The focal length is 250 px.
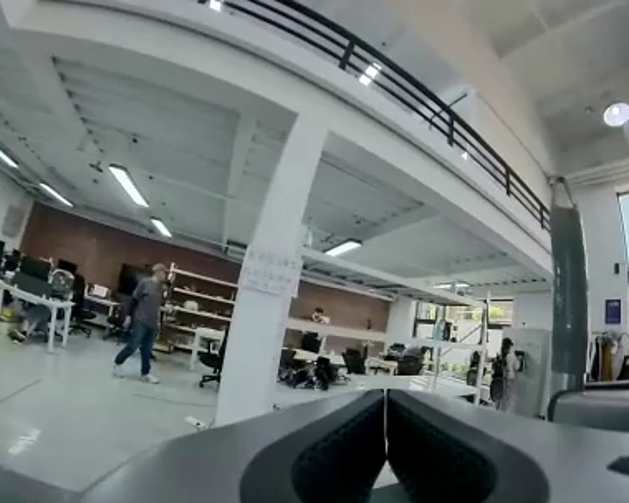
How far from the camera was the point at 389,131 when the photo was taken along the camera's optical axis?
1729 millimetres

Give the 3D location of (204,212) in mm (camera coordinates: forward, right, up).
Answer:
(4494, -1964, 689)

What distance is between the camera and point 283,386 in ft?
4.688

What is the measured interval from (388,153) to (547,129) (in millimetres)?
5345

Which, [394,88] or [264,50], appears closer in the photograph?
[264,50]

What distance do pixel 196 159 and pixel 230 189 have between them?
1.736 ft

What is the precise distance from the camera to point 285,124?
1.622m

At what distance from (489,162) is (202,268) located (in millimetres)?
5800

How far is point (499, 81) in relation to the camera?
320.2 cm

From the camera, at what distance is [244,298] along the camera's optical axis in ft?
3.965

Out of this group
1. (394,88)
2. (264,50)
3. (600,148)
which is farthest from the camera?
(600,148)

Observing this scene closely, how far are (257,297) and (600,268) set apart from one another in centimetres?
563.3

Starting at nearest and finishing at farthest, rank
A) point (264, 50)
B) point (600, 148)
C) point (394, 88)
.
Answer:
1. point (264, 50)
2. point (394, 88)
3. point (600, 148)

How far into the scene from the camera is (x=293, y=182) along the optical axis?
139.7cm

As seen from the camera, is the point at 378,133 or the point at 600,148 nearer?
the point at 378,133

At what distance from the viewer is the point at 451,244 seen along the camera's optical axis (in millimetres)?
3315

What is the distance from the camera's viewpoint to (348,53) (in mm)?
1949

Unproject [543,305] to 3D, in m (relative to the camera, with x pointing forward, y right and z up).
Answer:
(3.508, 4.448, -1.047)

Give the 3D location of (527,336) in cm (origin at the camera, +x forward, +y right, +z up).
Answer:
(339.8, 389.9, -161.4)

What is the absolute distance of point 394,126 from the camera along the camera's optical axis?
1.680 metres

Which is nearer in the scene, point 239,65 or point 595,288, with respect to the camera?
point 239,65

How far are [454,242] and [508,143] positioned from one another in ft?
7.133

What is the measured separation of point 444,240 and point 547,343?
2.942m
